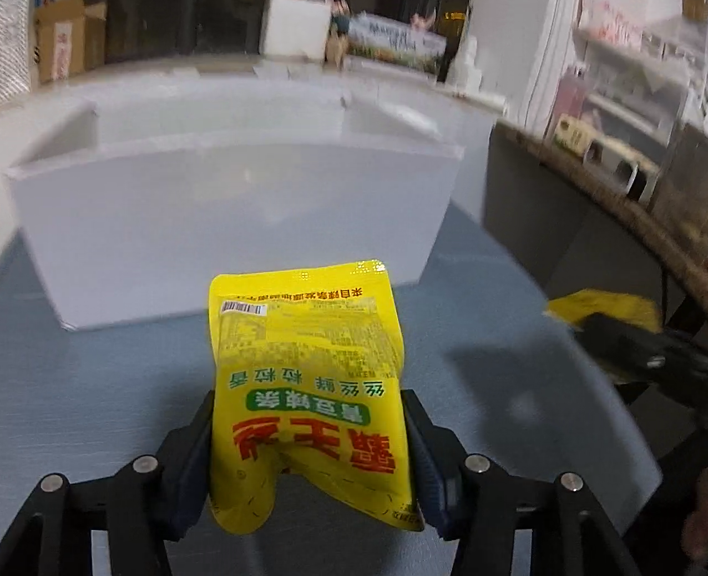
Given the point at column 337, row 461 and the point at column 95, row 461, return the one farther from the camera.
The point at column 95, row 461

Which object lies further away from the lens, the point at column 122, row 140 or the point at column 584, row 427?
The point at column 122, row 140

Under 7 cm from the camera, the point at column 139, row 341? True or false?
False

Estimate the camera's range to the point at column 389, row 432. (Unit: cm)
9.0 cm

